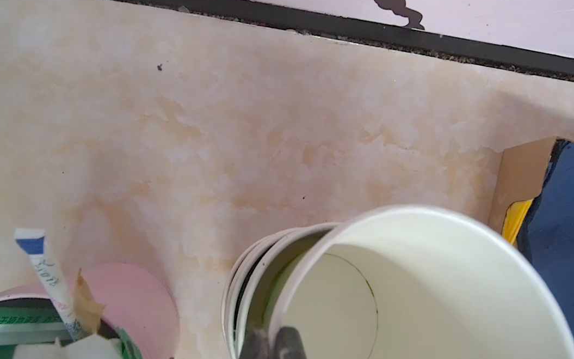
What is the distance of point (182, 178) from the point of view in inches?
12.54

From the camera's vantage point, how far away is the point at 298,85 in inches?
13.97

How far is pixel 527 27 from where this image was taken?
16.41 inches

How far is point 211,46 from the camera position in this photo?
0.34 meters

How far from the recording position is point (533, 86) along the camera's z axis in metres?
0.42

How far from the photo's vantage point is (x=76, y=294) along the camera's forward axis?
0.10 meters

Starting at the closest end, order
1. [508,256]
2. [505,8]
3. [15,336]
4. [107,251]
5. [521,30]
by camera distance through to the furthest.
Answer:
[508,256], [15,336], [107,251], [505,8], [521,30]

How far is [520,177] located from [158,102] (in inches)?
13.67

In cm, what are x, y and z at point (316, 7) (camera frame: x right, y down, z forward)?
(3.2, -17.5, 38.5)

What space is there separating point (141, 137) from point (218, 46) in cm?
11.0

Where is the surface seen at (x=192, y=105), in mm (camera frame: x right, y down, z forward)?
(-88, -65, 329)

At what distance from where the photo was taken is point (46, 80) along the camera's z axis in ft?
0.99

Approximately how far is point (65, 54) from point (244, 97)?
0.537ft

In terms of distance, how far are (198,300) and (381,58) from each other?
28.3 cm

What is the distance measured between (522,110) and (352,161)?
207 millimetres

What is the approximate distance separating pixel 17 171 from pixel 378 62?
1.140 feet

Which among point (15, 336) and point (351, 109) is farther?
point (351, 109)

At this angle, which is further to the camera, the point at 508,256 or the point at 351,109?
the point at 351,109

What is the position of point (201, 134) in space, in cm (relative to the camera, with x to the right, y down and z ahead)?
(-7.9, -3.9, 32.7)

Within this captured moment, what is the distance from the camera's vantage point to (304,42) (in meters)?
0.36

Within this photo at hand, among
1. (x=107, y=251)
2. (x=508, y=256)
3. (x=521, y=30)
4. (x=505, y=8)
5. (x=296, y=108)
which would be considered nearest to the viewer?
(x=508, y=256)

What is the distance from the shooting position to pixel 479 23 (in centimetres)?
41.0

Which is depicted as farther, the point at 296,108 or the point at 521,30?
the point at 521,30
